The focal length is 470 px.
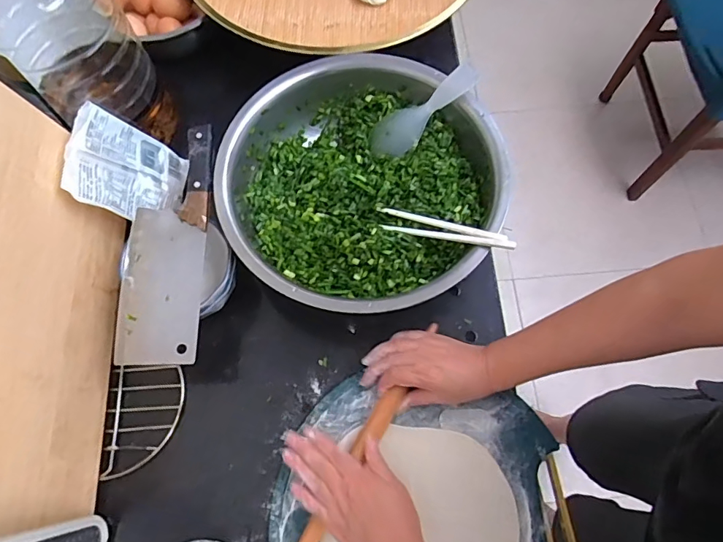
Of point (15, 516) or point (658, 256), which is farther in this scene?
point (658, 256)

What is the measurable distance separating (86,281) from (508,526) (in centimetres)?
55.1

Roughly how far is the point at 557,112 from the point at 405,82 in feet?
3.96

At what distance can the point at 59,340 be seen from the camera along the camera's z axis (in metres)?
0.51

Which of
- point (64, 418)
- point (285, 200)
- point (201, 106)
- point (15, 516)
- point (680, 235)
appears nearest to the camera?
point (15, 516)

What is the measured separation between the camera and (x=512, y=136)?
161.9 centimetres

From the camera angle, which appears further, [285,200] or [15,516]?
[285,200]

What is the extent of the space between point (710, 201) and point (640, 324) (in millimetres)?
1341

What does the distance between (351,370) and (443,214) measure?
21.9 centimetres

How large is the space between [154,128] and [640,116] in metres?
1.57

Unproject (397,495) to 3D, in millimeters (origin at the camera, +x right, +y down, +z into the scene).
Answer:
(36, 223, 467)

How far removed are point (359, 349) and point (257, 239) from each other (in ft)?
0.61

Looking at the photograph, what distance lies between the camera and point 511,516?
50.7cm

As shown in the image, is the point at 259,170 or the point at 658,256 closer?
the point at 259,170

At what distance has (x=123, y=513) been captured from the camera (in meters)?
0.53

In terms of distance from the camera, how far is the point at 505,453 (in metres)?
0.53

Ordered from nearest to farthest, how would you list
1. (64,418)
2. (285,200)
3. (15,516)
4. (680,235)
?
(15,516) → (64,418) → (285,200) → (680,235)

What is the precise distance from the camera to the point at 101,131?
0.57 metres

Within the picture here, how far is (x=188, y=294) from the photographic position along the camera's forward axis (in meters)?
0.52

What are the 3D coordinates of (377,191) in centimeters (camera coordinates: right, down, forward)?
(2.0, -9.9, 58.1)

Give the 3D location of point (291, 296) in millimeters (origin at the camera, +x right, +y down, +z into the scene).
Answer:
(-76, 27, 508)

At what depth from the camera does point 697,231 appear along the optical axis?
4.996 ft

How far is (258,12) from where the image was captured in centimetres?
63.9
